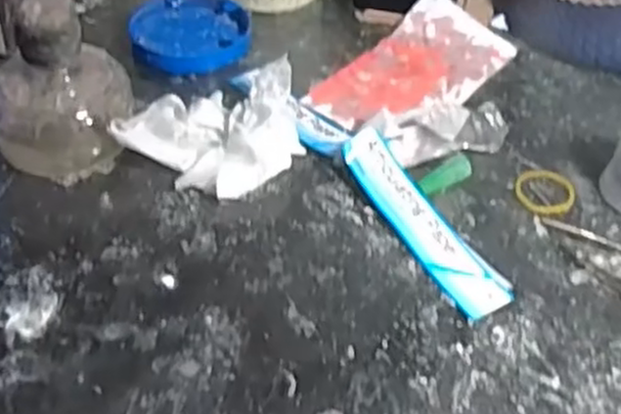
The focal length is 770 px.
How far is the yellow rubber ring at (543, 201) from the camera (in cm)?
42.2
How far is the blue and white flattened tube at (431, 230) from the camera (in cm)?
38.8
